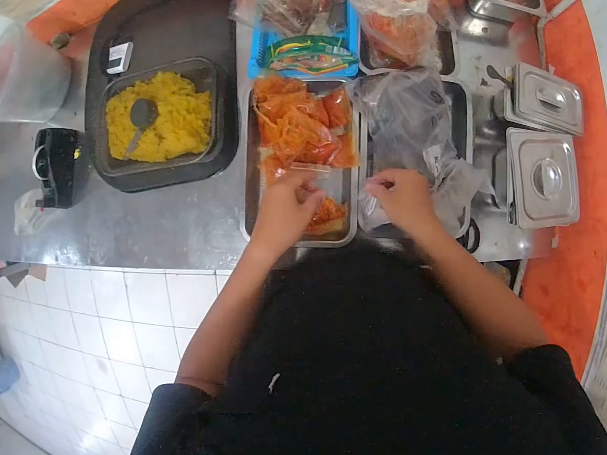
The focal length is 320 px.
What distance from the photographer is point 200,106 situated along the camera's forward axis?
56.2 centimetres

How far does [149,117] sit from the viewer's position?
536 millimetres

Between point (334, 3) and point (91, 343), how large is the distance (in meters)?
2.33

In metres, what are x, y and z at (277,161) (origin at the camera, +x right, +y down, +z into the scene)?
(-0.049, -0.121, 0.573)

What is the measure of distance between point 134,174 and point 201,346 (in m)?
0.41

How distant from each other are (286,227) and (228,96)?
0.33 meters

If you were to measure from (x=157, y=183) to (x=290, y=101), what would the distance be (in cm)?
32.0

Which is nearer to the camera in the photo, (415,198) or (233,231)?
(415,198)

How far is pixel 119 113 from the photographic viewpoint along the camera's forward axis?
0.57m

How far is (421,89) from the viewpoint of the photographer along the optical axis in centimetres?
47.5

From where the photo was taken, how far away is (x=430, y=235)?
15.46 inches

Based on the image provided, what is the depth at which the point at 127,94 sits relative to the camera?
0.55m

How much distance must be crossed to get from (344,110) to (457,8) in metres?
0.41

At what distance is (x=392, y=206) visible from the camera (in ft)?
1.42

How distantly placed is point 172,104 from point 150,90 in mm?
80

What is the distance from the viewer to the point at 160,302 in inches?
62.58

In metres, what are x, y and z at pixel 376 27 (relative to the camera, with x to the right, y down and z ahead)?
(0.115, -0.344, 0.453)

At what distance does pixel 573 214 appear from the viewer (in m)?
0.44

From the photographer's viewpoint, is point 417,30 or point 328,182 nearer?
point 417,30

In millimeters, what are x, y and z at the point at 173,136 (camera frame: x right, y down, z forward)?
(-252, -170, 548)

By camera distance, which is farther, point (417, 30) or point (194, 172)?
point (194, 172)
